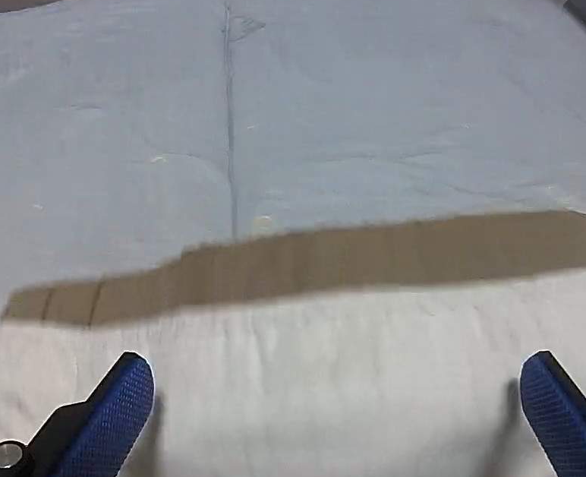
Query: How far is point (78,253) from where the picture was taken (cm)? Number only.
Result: 28.6
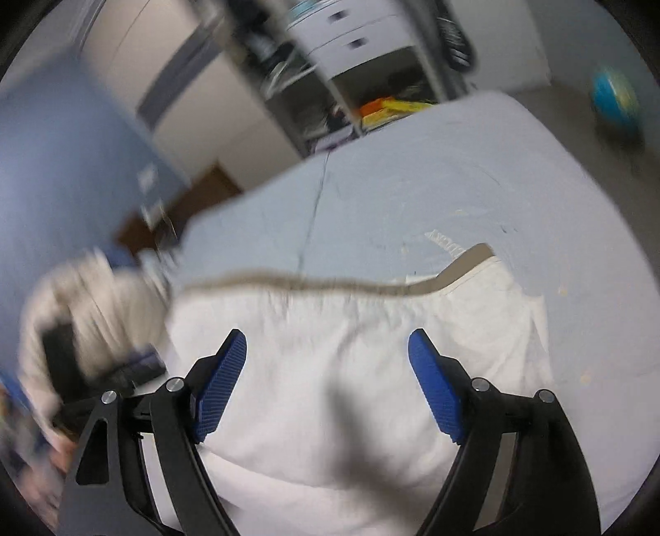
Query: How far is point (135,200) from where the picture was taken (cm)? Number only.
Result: 130.1
